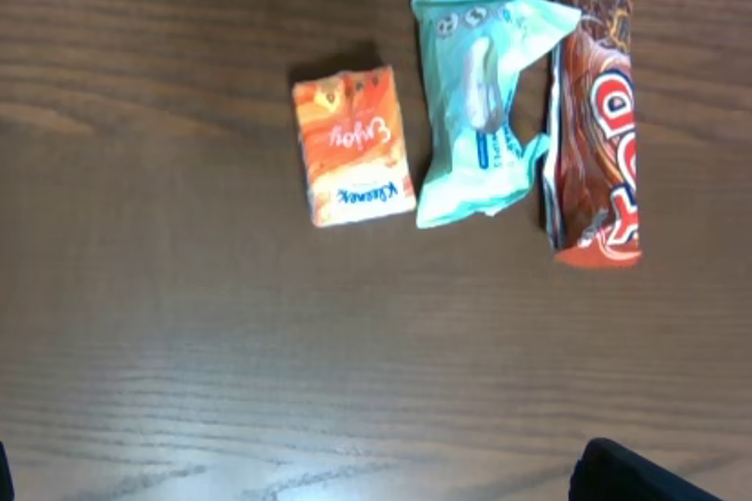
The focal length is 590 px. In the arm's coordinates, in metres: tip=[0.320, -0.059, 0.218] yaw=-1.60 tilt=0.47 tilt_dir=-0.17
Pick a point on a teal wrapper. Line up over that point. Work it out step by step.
Teal wrapper: pixel (489, 29)
Going straight down, the gripper lands at: (259, 329)
Error right in the picture ≈ 0.109 m
Error up in the picture ≈ 0.150 m
Picture right, in the arm's axes = (cos(yaw), sin(yaw)) = (cos(-1.60), sin(-1.60)) = (-0.029, -1.000)
Picture up, in the arm's axes = (-sin(yaw), cos(yaw)) = (1.000, -0.029)
Move = error right × picture right + error up × picture up = 0.109 × (-0.029, -1.000) + 0.150 × (1.000, -0.029) = (0.147, -0.113) m
New position = tip + move = (0.320, -0.059) + (0.147, -0.113) = (0.467, -0.172) m
Length of the move = √(0.147² + (-0.113)²) = 0.185 m
Lined up before the move (within 0.02 m)? 0.185 ≥ 0.02, so no
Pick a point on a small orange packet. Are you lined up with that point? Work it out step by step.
Small orange packet: pixel (344, 102)
Going straight down, the gripper lands at: (259, 329)
Error right in the picture ≈ 0.041 m
Error up in the picture ≈ 0.116 m
Picture right, in the arm's axes = (cos(yaw), sin(yaw)) = (cos(-1.60), sin(-1.60)) = (-0.029, -1.000)
Picture up, in the arm's axes = (-sin(yaw), cos(yaw)) = (1.000, -0.029)
Move = error right × picture right + error up × picture up = 0.041 × (-0.029, -1.000) + 0.116 × (1.000, -0.029) = (0.115, -0.044) m
New position = tip + move = (0.320, -0.059) + (0.115, -0.044) = (0.435, -0.103) m
Length of the move = √(0.115² + (-0.044)²) = 0.123 m
Lined up (within 0.02 m)? 0.123 ≥ 0.02, so no
